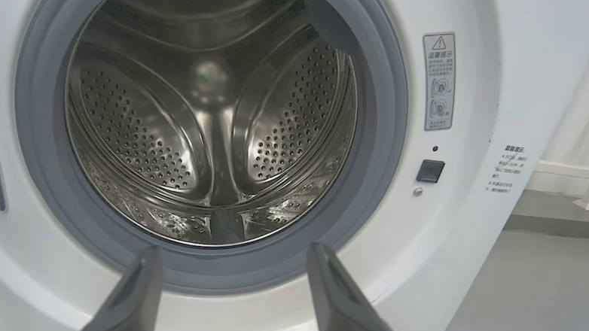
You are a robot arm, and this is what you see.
Going straight from the steel drum near x=212, y=98 to the spot at x=58, y=276 covers 42.7 cm.
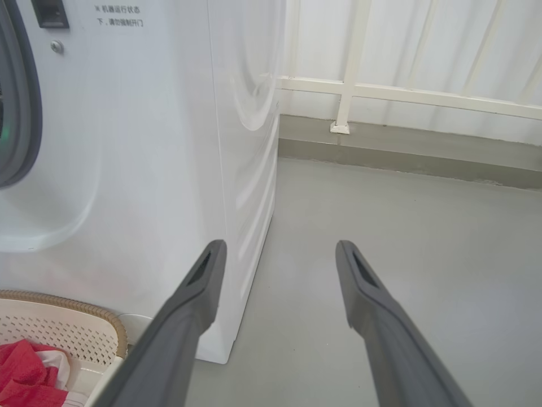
Going straight from the basket near x=23, y=297 to the white railing near x=447, y=98 covers 130.6 cm.
